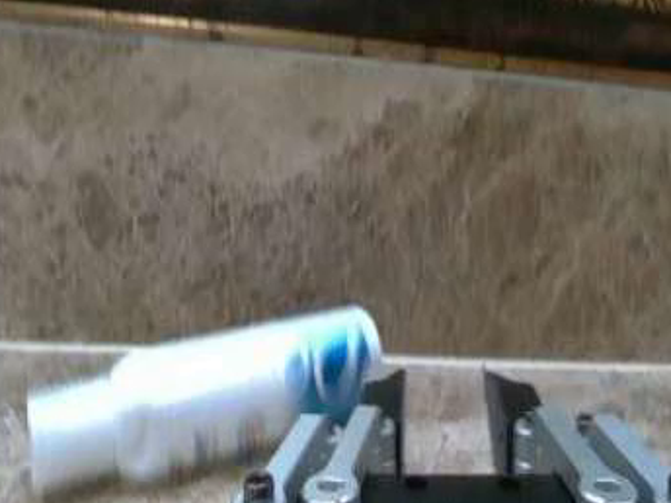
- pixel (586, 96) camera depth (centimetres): 32
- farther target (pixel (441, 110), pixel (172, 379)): pixel (441, 110)
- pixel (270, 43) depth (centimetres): 31
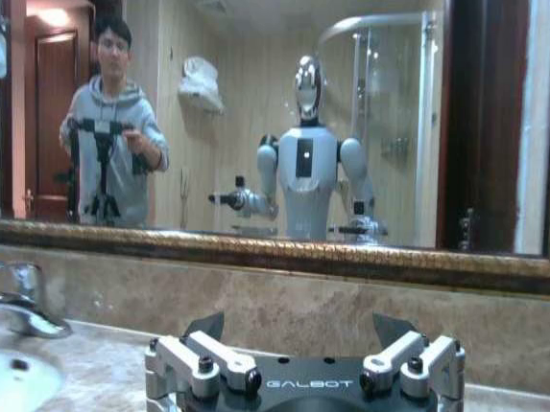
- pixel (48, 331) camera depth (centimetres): 67
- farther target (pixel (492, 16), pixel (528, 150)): pixel (492, 16)
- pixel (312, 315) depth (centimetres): 60
